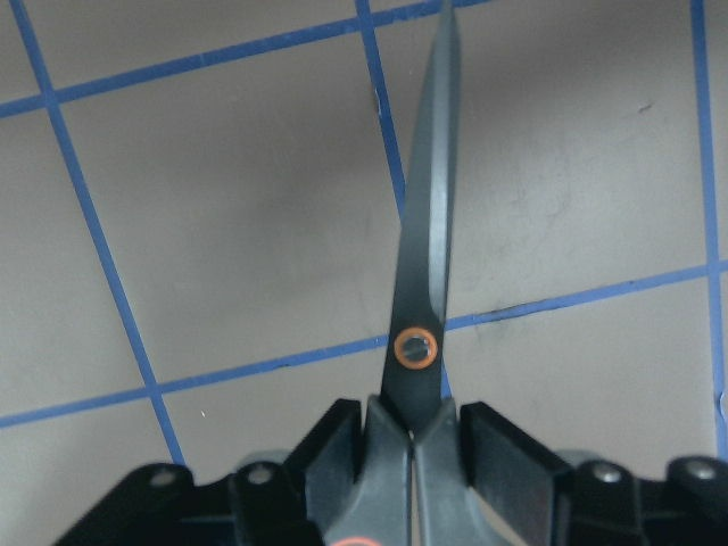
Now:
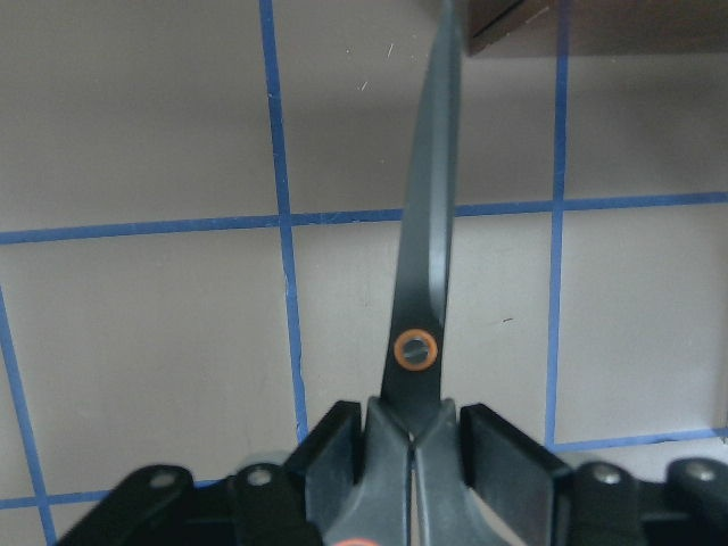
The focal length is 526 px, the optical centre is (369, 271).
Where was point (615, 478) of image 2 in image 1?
on the gripper
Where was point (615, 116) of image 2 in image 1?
out of view
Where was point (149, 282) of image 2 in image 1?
[228, 121]
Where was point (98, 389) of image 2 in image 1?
[192, 255]
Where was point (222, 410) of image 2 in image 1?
[328, 261]
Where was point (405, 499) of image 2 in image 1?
moved
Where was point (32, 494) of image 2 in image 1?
[141, 384]
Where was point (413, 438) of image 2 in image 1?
moved
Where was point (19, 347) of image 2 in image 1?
[104, 218]
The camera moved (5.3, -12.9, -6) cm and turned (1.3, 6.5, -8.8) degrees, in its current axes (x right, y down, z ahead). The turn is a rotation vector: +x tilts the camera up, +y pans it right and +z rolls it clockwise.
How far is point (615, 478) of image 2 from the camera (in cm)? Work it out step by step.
In image 1: it moves with the camera, so can't triangulate
Estimated depth ~ 9.4 cm
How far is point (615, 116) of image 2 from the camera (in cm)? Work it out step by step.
In image 1: out of view, so can't triangulate
Estimated depth ~ 45.3 cm
